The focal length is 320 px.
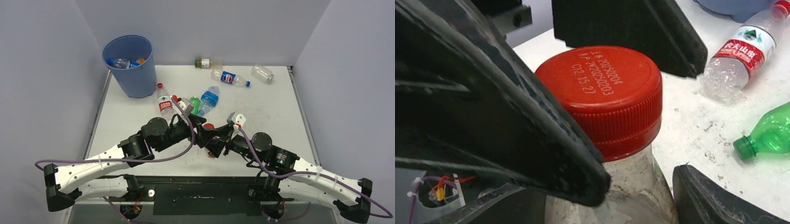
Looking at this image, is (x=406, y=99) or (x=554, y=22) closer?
(x=406, y=99)

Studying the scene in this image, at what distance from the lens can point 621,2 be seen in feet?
0.424

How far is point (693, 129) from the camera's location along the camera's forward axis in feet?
1.546

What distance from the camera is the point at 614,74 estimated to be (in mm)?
90

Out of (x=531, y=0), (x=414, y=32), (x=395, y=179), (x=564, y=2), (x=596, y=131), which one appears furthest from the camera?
(x=531, y=0)

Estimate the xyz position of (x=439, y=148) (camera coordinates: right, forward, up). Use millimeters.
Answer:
(-38, 82, -9)

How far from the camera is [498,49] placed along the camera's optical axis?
65mm

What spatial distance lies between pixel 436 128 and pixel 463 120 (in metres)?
0.012

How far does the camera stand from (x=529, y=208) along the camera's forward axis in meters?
0.100

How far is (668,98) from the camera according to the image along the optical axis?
52.2 cm

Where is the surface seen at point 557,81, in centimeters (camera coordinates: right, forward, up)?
(-0.9, 8.9, 0.8)

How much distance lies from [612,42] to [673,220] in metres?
0.079

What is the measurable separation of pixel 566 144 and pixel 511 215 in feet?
0.119

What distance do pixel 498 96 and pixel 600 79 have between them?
3.3 cm

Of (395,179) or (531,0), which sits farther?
(531,0)

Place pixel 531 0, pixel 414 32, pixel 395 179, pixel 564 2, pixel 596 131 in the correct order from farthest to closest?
pixel 531 0 > pixel 395 179 > pixel 564 2 > pixel 596 131 > pixel 414 32

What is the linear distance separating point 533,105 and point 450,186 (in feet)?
1.638

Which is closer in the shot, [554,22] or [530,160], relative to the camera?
[530,160]

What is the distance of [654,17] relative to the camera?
0.403 feet

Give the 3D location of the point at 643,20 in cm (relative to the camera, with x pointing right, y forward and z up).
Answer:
(2.1, 12.7, 3.6)

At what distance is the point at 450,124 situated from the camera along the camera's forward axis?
0.076 m

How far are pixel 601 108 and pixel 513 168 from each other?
26 millimetres

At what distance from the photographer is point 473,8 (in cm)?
6.6
